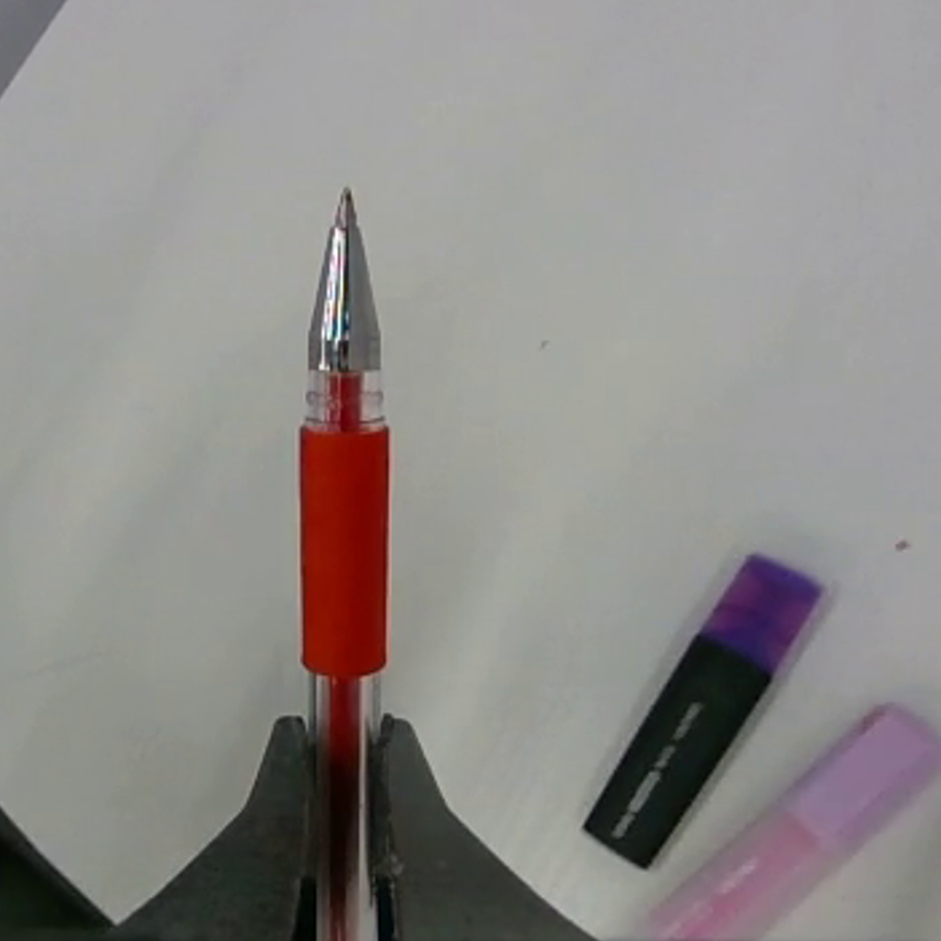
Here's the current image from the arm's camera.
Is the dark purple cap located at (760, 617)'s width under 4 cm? yes
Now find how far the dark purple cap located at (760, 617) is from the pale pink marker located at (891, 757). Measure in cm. 5.5
